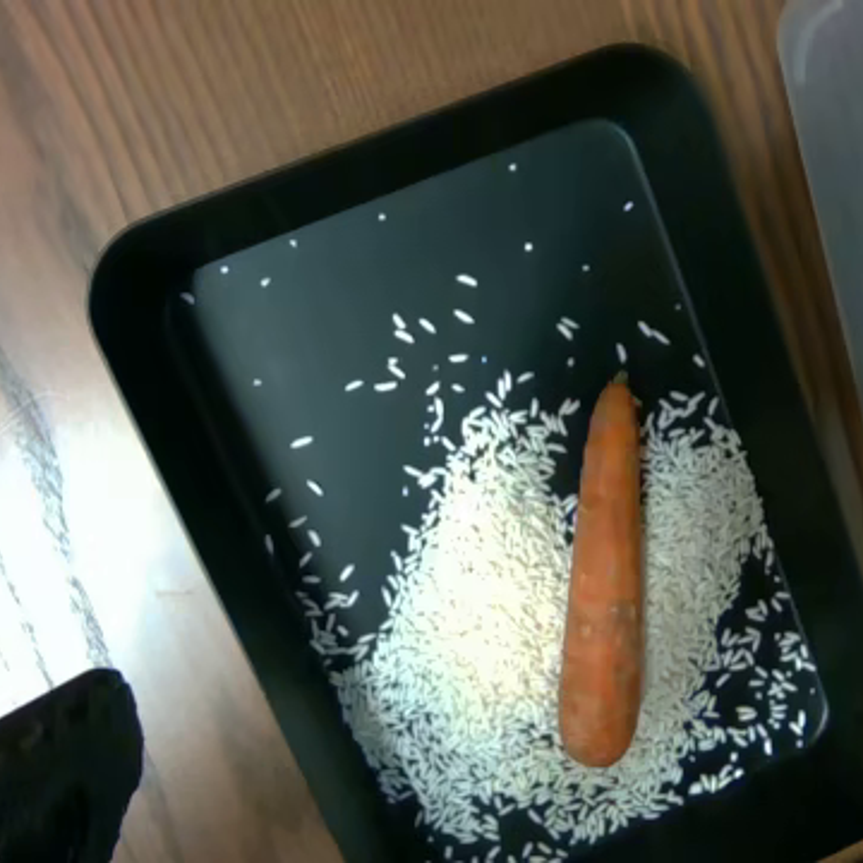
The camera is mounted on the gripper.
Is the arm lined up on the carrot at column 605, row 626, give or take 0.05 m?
no
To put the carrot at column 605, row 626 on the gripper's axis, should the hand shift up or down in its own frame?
down
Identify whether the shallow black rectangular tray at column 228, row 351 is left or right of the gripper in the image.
left
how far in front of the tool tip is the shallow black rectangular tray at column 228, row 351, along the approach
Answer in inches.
6.7 in
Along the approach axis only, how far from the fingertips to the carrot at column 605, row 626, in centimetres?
13.1 cm
